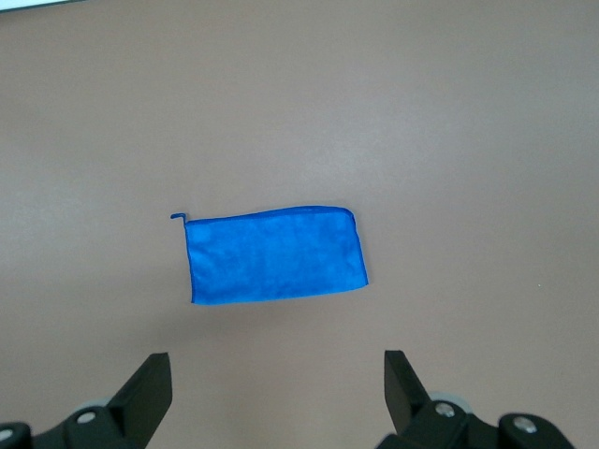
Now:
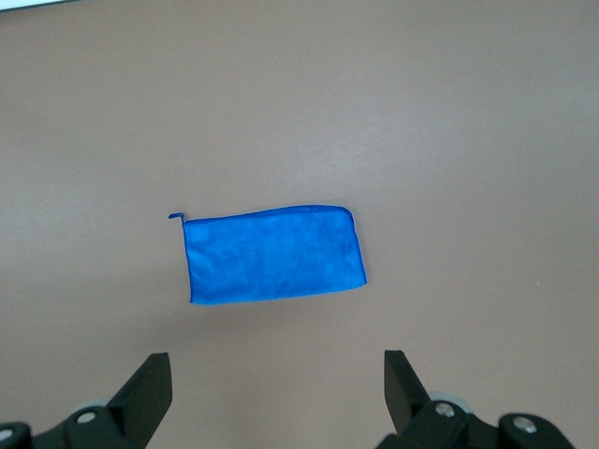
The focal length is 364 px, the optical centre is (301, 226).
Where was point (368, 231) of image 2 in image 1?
[369, 232]
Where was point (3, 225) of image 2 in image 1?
[4, 225]
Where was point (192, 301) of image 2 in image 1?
[193, 301]
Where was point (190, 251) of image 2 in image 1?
[192, 251]
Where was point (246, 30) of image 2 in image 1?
[249, 31]
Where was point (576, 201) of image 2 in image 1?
[576, 203]
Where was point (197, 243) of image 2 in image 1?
[199, 243]
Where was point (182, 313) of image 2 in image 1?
[184, 313]
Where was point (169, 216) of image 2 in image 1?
[171, 216]
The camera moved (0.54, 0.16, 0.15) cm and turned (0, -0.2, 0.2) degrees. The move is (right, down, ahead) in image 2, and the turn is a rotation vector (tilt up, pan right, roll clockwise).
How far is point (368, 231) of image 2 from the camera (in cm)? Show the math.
In image 1: (369, 232)
Lens distortion: small
Without the rotation = (369, 232) rotated by (0, 0.2, -0.2) degrees = (370, 232)
Shift in x = 370 − 368 = 2 px, too small to triangulate
Depth by eye ≈ 61.0 cm
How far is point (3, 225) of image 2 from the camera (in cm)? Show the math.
In image 1: (4, 225)
Lens distortion: small
Without the rotation = (4, 225) rotated by (0, 0.2, -0.2) degrees = (6, 226)
Shift in x = 6 − 3 = 3 px, too small to triangulate
Depth by eye ≈ 61.4 cm
